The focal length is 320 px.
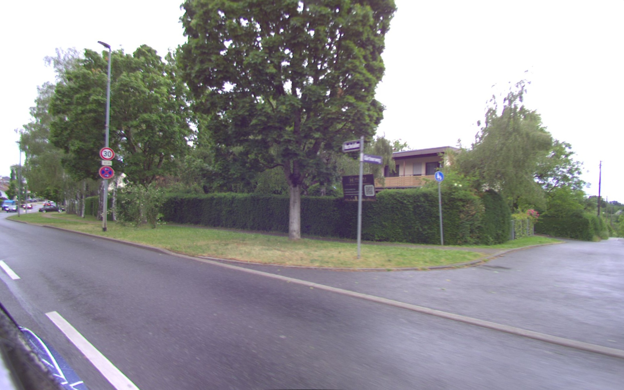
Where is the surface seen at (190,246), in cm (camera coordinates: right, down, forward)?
(-386, 169, 1078)

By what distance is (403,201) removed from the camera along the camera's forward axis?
14.6 metres

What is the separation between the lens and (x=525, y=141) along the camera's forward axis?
1522 centimetres

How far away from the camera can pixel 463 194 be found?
1458cm

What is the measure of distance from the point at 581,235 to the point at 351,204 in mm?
29973

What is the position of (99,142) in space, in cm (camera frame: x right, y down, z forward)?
(-1193, -286, 1860)

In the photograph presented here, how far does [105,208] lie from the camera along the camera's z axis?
3838cm

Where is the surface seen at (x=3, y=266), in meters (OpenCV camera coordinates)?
(-7.40, 1.74, 7.91)

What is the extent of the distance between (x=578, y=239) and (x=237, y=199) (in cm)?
3339

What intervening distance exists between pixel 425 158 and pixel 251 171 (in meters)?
19.6

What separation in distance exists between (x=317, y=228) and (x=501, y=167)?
984 centimetres

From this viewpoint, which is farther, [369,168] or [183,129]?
[183,129]

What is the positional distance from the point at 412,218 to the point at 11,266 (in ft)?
44.8

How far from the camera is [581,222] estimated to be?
1256 inches

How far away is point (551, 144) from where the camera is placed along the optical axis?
1430 cm

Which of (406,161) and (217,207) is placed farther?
(406,161)

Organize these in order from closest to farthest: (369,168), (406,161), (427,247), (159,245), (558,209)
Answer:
(159,245) < (427,247) < (369,168) < (406,161) < (558,209)

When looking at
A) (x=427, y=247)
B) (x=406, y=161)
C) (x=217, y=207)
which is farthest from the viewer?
(x=406, y=161)

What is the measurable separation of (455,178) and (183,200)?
2047 cm

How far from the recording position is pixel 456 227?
14.8 metres

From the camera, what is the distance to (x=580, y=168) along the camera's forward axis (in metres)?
35.2

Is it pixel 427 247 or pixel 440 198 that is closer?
pixel 427 247

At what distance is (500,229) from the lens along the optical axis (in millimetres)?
18371
